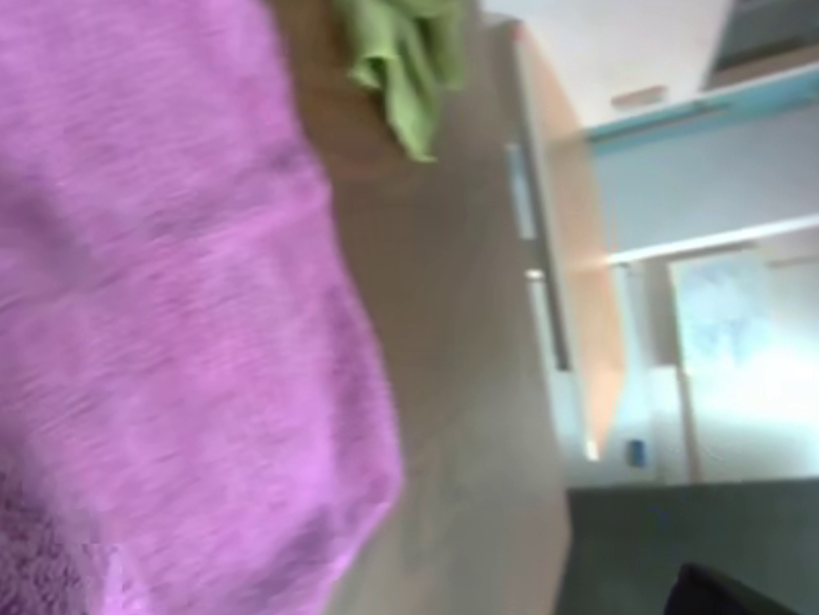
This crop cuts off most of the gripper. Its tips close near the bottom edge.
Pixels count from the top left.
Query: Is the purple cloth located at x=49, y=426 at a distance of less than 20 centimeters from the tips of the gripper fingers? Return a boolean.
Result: True
